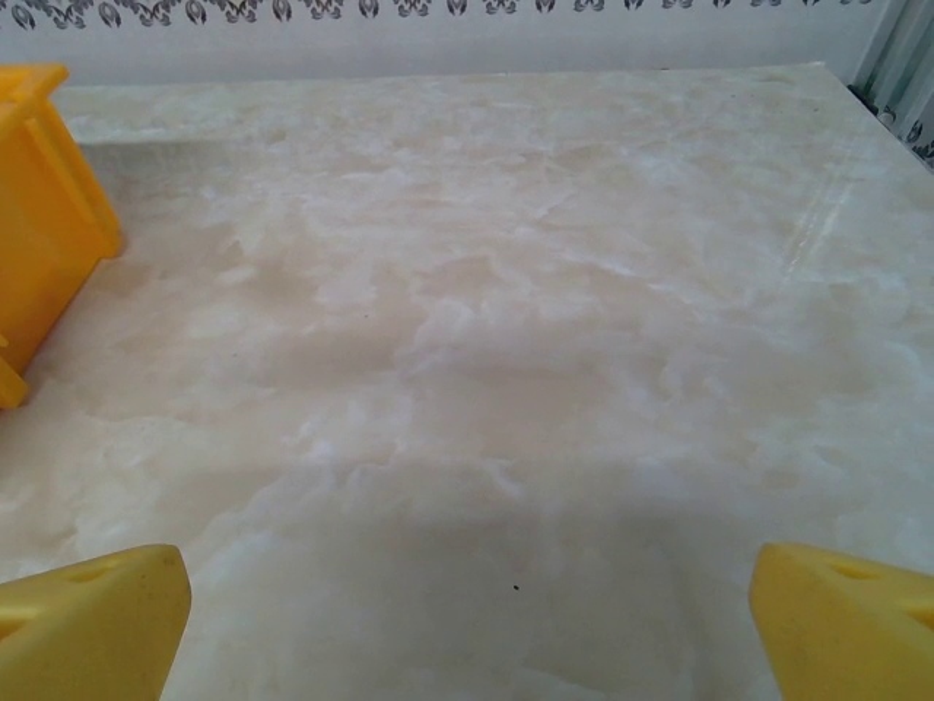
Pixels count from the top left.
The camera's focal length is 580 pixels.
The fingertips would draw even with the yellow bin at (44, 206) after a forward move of 6.7 inches.
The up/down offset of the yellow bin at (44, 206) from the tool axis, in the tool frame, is 1.0 inches up.
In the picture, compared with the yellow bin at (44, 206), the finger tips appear lower.
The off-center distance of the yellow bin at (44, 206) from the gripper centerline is 6.8 inches to the left.
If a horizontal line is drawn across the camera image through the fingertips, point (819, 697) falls below it.
